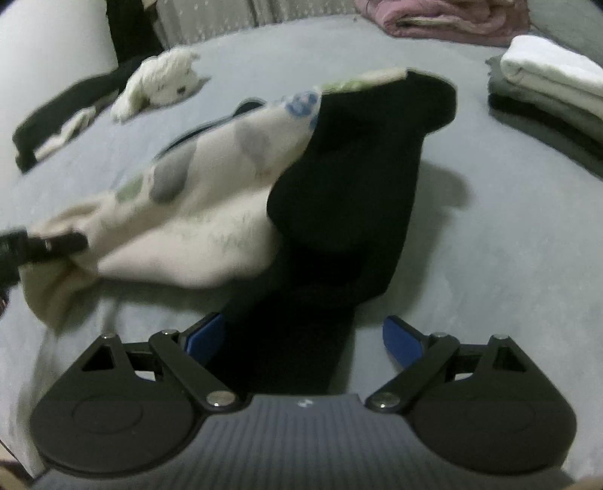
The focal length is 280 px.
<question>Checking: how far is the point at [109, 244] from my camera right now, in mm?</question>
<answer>~173 millimeters.</answer>
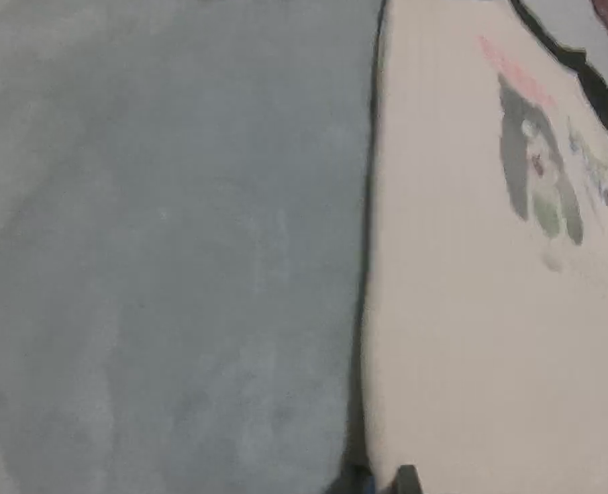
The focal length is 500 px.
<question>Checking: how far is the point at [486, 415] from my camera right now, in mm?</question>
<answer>~177 millimeters.</answer>
